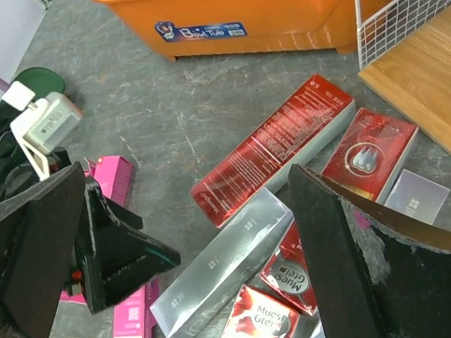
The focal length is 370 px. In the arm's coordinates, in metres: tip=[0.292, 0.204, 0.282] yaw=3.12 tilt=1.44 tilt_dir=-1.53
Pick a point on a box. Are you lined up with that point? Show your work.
Box: pixel (317, 112)
Where the gripper would land if lowered vertically: (308, 275)
Error right in the image ≈ 0.045 m
Error up in the image ≈ 0.150 m
Image right, in the arm's axes = (cos(yaw), sin(yaw)) = (cos(3.12), sin(3.12)) = (-1.000, 0.022)
Image up, in the arm's axes = (-sin(yaw), cos(yaw)) = (-0.022, -1.000)
Move = error right × image right + error up × image up = 0.045 × (-1.000, 0.022) + 0.150 × (-0.022, -1.000) = (-0.048, -0.149) m
Target = tip + move = (0.292, 0.204) + (-0.048, -0.149) = (0.244, 0.055) m
Distance to move = √((-0.048)² + (-0.149)²) = 0.157 m
Lined up (within 0.02 m)? 0.157 ≥ 0.02, so no
